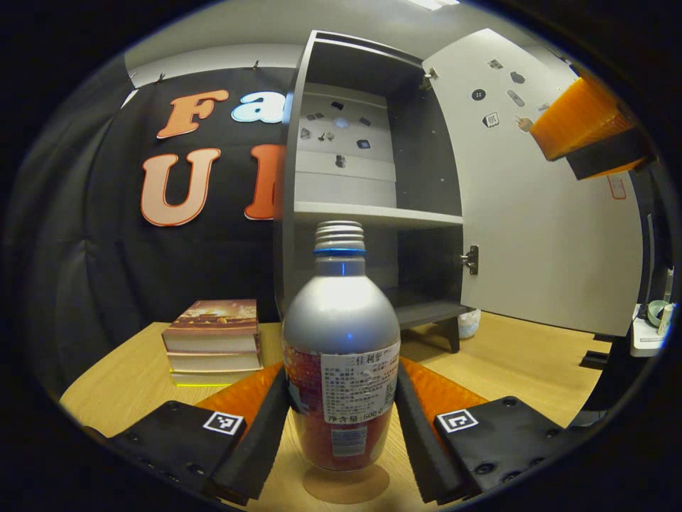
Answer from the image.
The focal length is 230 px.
How much more remote from the camera is the grey cabinet near <376, 178> than the wooden table near <511, 355>?
about 11.3in
Is it the spot at <500, 343> or the bottle near <341, 355> that's closer to the camera?
the bottle near <341, 355>
Estimate the distance from the camera to the spot at <174, 129>.
about 22.2in
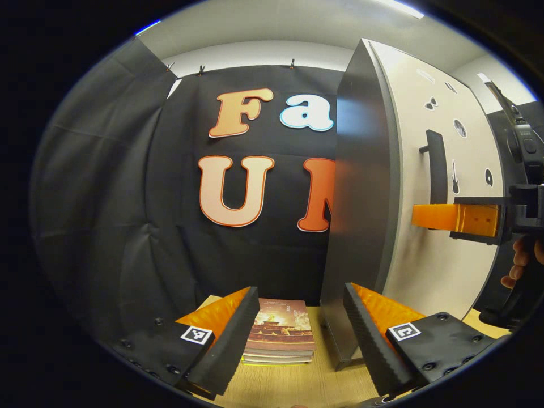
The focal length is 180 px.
How much more remote from the camera is the spot at <228, 253> than the spot at <339, 191>?
about 8.2in
Is it the spot at <421, 295> or the spot at <253, 246> that's closer to the camera?
the spot at <421, 295>
Estimate the distance from the camera to the cabinet near <361, 198>.
about 11.9in
